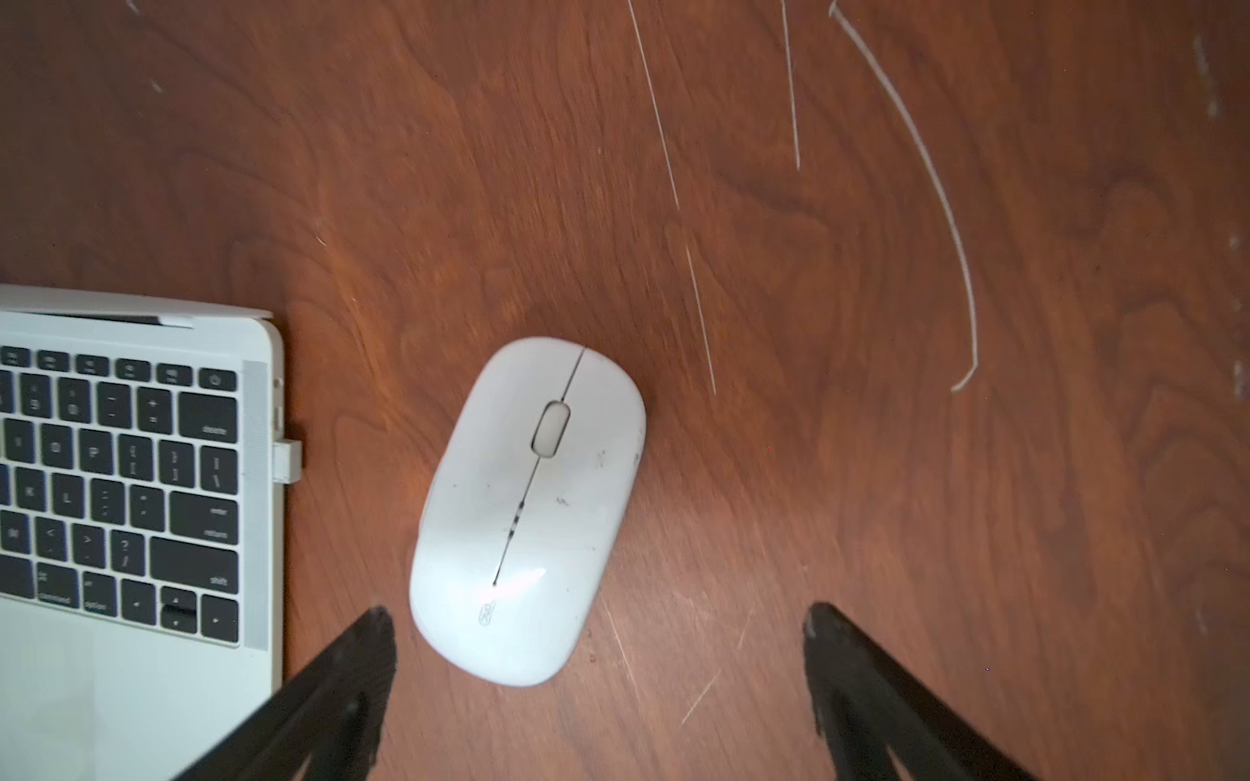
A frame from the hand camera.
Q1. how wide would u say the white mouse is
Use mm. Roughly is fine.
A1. Something like 58 mm.

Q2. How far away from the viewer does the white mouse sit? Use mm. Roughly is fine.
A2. Somewhere near 126 mm.

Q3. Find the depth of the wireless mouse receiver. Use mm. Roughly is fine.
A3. 168 mm.

